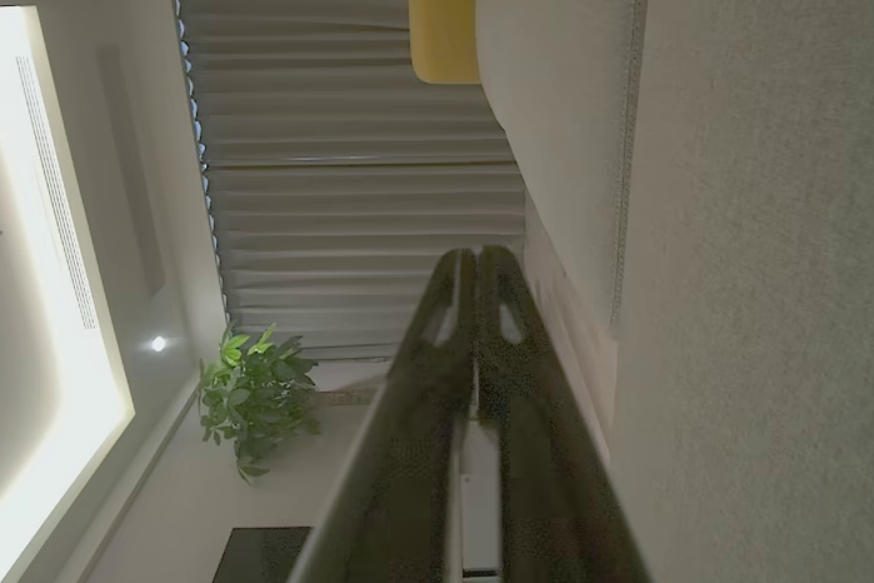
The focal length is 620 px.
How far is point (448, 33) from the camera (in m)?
2.73
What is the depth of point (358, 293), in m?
4.16
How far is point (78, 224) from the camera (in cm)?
299.7
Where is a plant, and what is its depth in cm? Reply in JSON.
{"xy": [255, 384], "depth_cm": 338.1}
